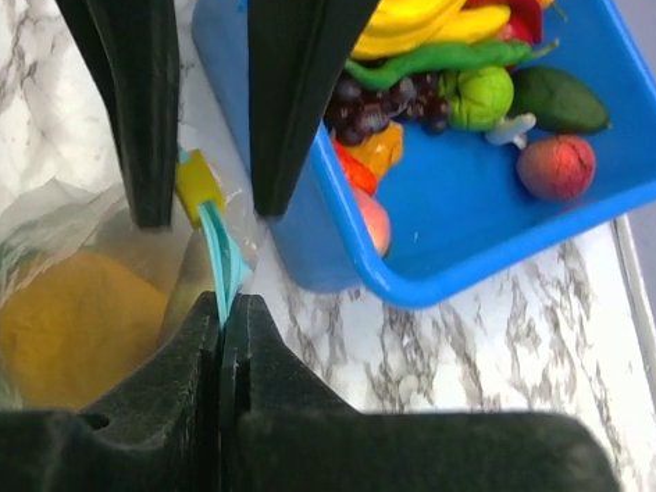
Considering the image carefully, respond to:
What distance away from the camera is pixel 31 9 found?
0.404 meters

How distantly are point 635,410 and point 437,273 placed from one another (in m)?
0.377

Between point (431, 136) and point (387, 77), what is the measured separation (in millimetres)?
141

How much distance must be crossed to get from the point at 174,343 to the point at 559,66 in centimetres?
58.5

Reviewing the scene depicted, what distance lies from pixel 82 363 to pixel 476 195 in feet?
1.495

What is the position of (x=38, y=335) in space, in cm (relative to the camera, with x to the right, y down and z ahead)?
(-10.0, 3.1, 19.9)

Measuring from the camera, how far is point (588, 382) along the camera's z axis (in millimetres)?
600

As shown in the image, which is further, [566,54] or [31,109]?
[566,54]

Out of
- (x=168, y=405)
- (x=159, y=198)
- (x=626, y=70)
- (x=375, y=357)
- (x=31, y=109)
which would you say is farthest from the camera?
(x=626, y=70)

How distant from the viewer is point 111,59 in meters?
0.093

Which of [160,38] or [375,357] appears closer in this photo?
[160,38]

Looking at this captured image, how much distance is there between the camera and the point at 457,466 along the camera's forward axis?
3.3cm

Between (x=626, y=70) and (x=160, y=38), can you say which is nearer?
(x=160, y=38)

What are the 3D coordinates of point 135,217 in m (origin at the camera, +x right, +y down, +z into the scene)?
(-0.039, -0.006, 0.117)

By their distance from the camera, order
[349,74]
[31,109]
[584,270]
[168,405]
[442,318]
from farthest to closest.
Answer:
[584,270] → [442,318] → [349,74] → [31,109] → [168,405]

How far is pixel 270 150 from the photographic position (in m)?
0.122

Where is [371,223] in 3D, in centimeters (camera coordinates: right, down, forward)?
(2.8, -1.5, 40.8)

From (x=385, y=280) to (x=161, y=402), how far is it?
10.48 inches

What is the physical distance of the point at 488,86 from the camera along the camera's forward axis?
1.788 ft

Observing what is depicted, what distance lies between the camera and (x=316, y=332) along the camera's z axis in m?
0.454

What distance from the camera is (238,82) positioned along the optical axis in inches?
16.47

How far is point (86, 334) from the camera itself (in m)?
0.195

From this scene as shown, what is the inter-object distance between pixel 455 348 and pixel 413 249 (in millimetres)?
89
